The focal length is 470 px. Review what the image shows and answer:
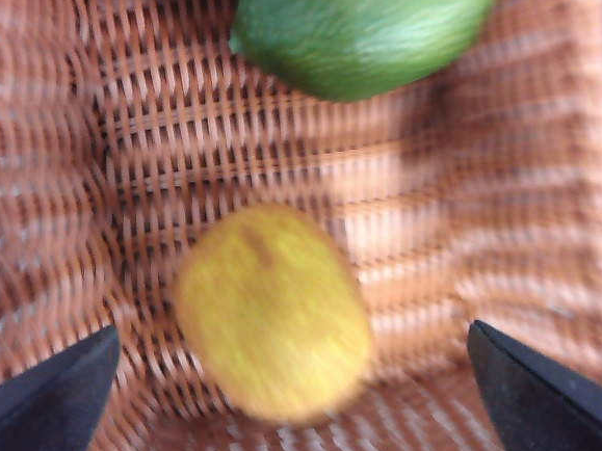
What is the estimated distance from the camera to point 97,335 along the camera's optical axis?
114 mm

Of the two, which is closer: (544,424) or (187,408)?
(544,424)

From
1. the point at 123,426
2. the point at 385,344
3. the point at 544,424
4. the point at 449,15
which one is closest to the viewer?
the point at 544,424

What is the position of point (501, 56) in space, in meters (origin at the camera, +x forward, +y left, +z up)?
(0.158, -0.067, 0.056)

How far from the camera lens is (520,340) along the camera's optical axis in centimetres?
17.2

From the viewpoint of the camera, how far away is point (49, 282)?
146mm

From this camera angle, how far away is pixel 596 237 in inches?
5.56

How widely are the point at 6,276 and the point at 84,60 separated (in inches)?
3.24

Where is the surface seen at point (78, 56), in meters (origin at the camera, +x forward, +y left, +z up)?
(0.167, 0.079, 0.060)

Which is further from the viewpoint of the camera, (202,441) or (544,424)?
(202,441)

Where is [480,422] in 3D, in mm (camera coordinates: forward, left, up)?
(175, -66, -72)

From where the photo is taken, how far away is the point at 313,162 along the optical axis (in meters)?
0.182

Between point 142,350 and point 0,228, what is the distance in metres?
0.072

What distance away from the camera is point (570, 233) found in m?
0.148

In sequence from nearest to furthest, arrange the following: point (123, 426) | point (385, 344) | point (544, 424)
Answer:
point (544, 424) → point (123, 426) → point (385, 344)

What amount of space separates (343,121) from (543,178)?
0.072 meters

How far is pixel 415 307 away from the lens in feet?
0.625

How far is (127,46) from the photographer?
17.1cm

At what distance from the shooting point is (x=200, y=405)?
7.35 inches

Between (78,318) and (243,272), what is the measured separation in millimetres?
63

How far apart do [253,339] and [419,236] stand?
3.40 inches

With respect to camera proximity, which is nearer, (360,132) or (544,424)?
(544,424)

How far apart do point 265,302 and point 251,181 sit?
0.202ft
